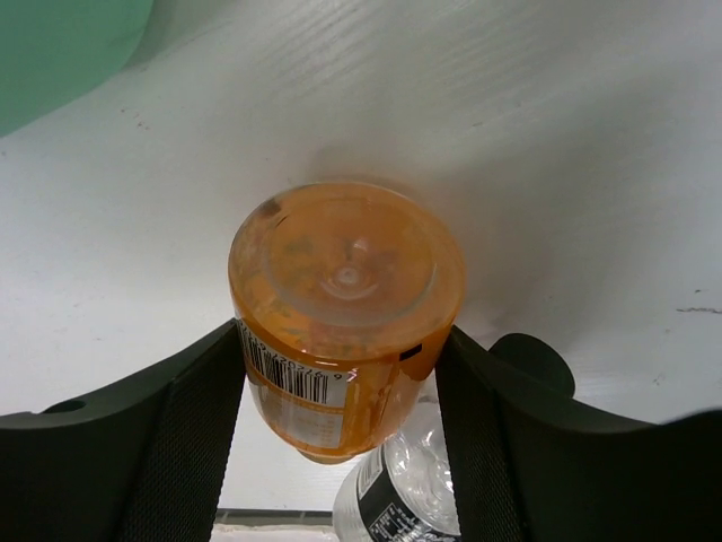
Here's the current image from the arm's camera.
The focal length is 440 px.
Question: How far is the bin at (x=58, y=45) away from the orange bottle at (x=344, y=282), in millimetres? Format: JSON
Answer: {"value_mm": 85}

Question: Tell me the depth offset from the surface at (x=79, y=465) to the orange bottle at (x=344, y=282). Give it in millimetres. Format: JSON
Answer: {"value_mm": 60}

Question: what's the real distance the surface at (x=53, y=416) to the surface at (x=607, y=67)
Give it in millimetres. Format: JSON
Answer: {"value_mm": 139}

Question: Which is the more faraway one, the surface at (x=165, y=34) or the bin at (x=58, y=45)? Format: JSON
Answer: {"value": "surface at (x=165, y=34)"}

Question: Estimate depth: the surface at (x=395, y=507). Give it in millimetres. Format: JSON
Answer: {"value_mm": 179}

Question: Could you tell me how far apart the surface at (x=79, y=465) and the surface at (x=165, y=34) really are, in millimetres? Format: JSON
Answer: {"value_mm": 123}

